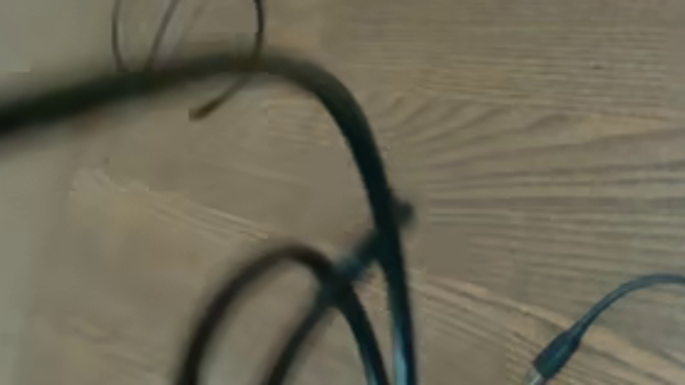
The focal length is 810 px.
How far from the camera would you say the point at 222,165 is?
2.508 feet

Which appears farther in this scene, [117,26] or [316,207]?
[117,26]

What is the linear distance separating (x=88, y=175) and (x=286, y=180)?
374mm

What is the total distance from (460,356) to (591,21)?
22.5 centimetres

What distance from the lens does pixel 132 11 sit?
0.99m

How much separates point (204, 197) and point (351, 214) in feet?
0.67

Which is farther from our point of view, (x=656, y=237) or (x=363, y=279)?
(x=363, y=279)

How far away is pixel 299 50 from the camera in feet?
2.38

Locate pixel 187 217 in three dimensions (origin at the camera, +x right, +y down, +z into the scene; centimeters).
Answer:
(-15.1, 2.5, 78.4)

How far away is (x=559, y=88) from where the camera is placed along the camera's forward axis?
515mm

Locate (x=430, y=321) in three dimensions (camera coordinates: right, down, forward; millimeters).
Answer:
(59, 87, 535)

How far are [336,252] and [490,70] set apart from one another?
176mm

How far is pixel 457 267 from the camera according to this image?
0.53 meters

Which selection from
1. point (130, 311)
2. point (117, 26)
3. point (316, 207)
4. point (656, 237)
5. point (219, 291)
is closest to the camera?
point (656, 237)

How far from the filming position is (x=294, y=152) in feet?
2.27

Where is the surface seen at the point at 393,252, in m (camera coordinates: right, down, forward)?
(0.036, 0.043, 0.576)

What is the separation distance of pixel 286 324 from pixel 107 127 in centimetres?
42.9

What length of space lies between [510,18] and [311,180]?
20.4 cm

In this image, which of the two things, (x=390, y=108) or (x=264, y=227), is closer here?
(x=390, y=108)

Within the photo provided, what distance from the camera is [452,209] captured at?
0.55 m

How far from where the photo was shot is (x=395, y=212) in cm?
58.6

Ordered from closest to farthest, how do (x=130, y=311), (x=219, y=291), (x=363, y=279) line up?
1. (x=363, y=279)
2. (x=219, y=291)
3. (x=130, y=311)

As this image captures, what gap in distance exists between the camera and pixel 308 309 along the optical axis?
62.2 centimetres
